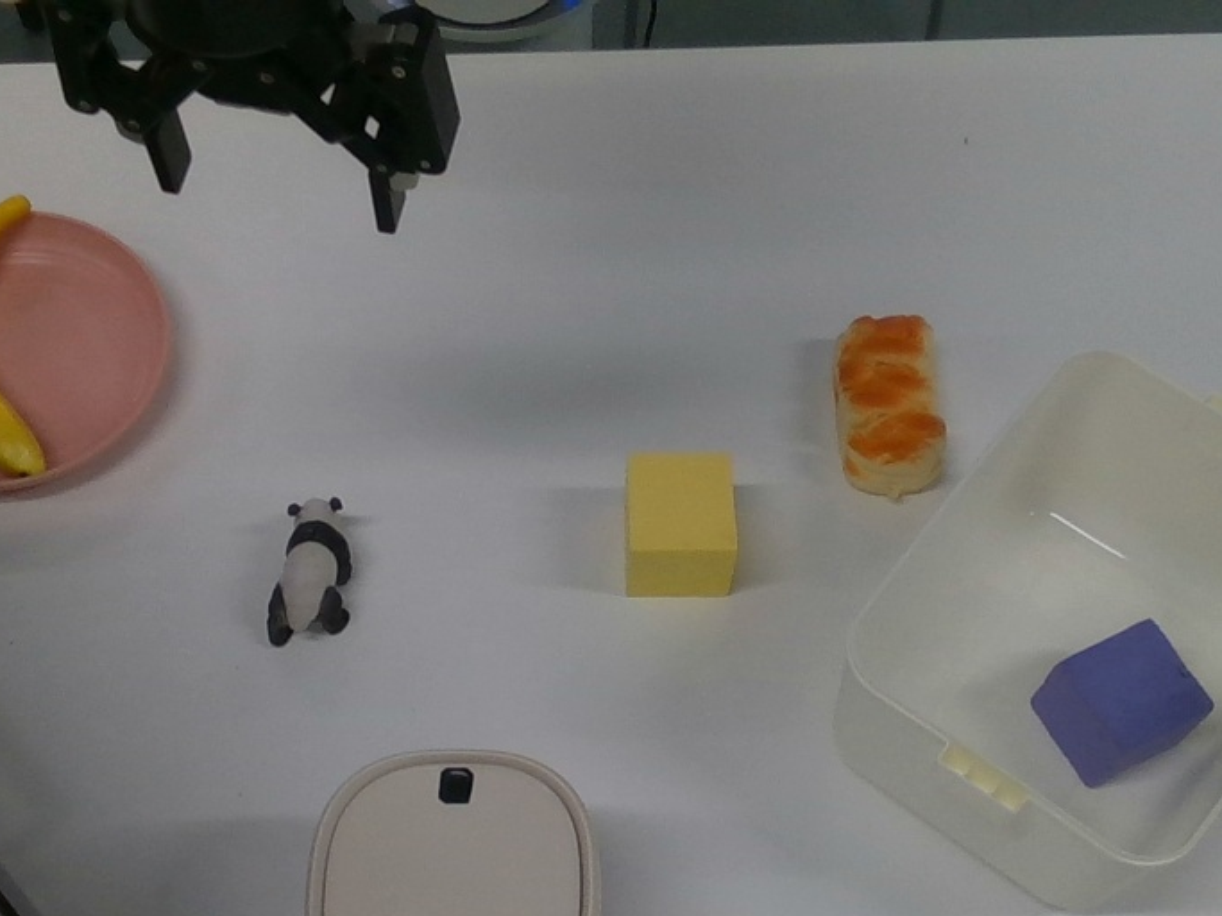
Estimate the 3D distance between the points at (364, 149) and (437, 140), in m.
0.030
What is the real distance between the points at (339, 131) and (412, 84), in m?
0.041
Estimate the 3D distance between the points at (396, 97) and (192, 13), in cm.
8.2
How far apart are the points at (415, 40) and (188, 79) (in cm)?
8.7
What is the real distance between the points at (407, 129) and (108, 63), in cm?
12.9
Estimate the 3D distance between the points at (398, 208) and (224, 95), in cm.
8.2
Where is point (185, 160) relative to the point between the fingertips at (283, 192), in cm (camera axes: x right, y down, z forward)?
-4.1, -1.3, -0.1
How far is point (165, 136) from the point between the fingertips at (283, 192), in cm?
5.2
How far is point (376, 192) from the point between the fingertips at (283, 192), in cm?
5.4
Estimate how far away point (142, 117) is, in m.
0.627
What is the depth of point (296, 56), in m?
0.581
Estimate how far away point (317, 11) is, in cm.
55.9
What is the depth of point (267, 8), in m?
0.539
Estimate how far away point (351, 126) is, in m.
0.607
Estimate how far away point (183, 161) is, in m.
0.673
